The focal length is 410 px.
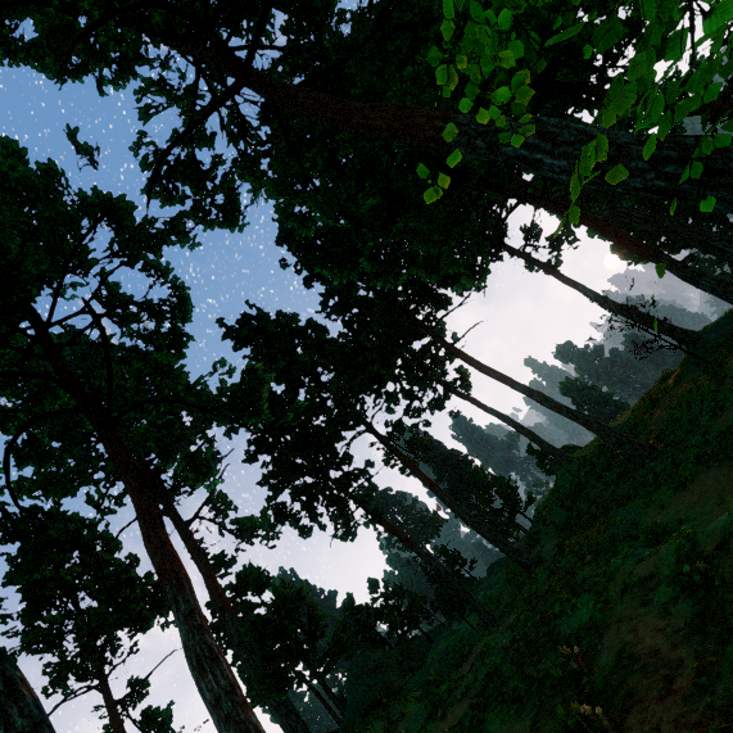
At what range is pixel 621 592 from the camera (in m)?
11.7

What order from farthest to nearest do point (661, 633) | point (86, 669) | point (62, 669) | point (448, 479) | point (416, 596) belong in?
point (448, 479), point (416, 596), point (62, 669), point (86, 669), point (661, 633)

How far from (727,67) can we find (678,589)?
468 inches

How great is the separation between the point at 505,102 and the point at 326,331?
1374 inches

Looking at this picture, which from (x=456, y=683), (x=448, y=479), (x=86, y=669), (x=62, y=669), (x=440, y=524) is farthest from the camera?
(x=440, y=524)

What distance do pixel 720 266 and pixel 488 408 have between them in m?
67.2

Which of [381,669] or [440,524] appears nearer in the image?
[381,669]

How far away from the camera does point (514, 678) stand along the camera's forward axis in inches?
503

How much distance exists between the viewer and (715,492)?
14.0 m

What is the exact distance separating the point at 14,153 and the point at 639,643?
22.8 metres

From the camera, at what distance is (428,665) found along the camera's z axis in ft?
83.7

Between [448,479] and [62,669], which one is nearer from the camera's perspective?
[62,669]

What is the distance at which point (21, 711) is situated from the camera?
8.71 m

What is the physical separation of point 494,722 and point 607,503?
13840 mm

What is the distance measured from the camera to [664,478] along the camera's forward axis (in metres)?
18.2

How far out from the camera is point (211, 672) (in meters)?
8.25

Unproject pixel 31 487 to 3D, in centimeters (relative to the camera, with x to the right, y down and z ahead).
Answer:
(-2988, 1085, 3760)

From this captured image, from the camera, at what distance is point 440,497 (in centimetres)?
2746

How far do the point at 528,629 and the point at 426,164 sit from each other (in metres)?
18.1

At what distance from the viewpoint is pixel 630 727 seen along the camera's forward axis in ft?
23.9

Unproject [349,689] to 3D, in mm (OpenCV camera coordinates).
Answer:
(-1066, 21235, 26459)

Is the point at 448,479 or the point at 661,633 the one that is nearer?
the point at 661,633

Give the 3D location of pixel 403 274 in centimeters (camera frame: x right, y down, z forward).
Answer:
(121, -294, 1320)
